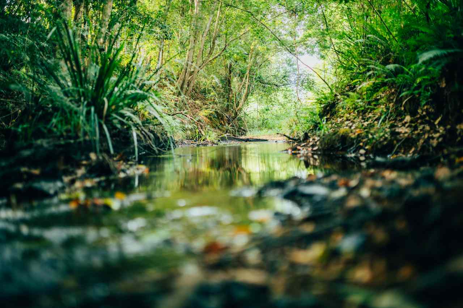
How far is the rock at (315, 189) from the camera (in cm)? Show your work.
Endpoints: (298, 190), (329, 190)
Actual size ≈ 17.7 cm
Size in the image = 329 - 298 = 31 px
Focal length ≈ 290 px
Depth = focal length · actual size / size in the image = 290 · 17.7 / 31 = 165.6 cm
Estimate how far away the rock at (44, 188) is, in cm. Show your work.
Endpoints: (29, 187), (64, 187)
Actual size ≈ 22.2 cm
Size in the image = 64 - 29 = 35 px
Depth = focal length · actual size / size in the image = 290 · 22.2 / 35 = 183.9 cm
